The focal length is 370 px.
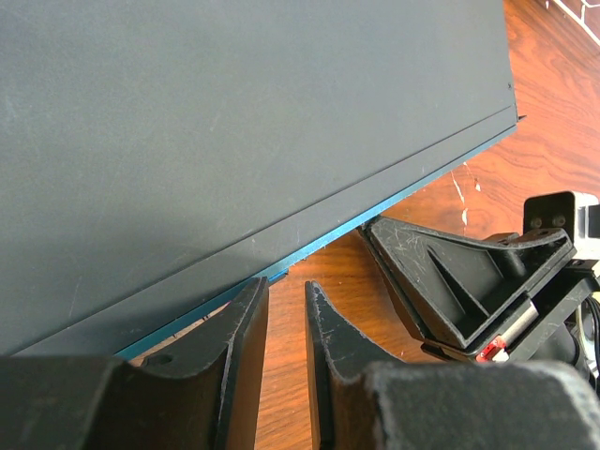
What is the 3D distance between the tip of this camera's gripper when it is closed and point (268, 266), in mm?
11

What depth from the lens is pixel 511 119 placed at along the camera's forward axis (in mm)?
274

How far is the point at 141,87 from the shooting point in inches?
4.64

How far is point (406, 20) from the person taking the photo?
197mm

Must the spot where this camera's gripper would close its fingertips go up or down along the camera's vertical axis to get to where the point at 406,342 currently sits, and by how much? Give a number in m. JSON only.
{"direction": "down", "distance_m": 0.064}

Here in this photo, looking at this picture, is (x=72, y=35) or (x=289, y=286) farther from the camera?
(x=289, y=286)

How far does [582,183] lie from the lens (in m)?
0.51

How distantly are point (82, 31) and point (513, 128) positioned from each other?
0.28m

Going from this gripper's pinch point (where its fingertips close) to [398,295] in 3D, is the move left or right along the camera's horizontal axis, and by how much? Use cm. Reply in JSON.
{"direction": "right", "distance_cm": 6.2}

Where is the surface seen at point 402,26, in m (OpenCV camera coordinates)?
(0.052, -0.109, 0.195)

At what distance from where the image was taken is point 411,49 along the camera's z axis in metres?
0.20

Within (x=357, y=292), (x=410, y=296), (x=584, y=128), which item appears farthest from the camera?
(x=584, y=128)

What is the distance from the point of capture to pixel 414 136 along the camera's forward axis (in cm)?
20.4

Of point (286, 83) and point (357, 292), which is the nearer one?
point (286, 83)

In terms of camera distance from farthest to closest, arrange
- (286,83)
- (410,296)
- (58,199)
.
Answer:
1. (410,296)
2. (286,83)
3. (58,199)

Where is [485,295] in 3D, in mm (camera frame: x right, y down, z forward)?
(100, 38, 203)

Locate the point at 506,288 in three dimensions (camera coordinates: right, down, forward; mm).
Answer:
(112, 34, 202)

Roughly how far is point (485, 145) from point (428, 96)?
7.0 centimetres

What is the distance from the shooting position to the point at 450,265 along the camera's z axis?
0.20 m

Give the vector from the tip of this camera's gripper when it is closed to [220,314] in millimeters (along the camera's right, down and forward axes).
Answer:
(-16, 0, -46)

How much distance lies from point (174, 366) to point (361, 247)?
0.19 meters

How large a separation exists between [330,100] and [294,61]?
0.02 meters

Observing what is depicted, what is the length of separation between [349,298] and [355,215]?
8.1 centimetres

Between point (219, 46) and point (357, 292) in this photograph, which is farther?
point (357, 292)

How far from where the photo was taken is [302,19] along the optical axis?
156mm

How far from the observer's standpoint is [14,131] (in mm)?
99

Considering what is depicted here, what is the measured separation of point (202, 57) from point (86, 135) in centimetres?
4.8
